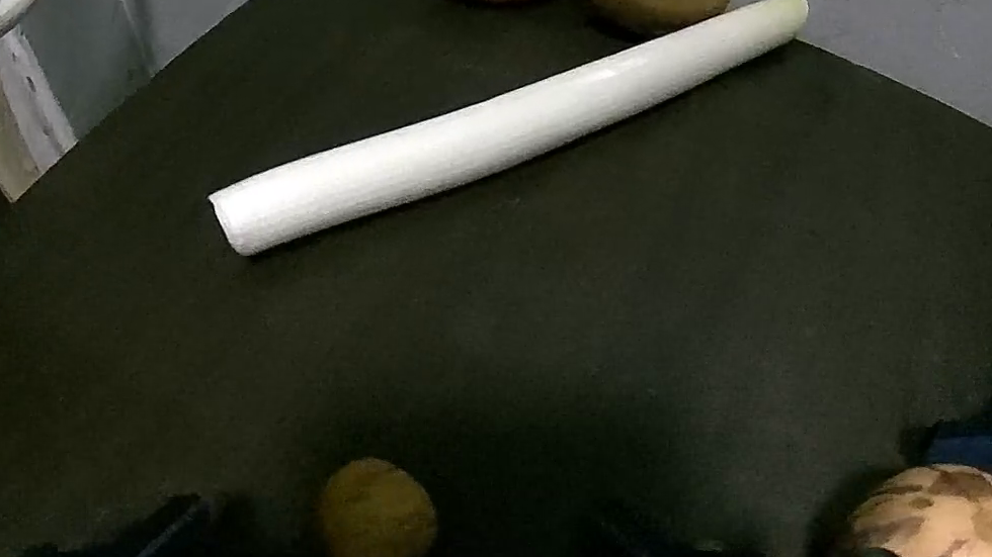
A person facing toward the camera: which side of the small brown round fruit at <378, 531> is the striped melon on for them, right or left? Left
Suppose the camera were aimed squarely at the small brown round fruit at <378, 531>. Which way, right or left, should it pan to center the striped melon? Right
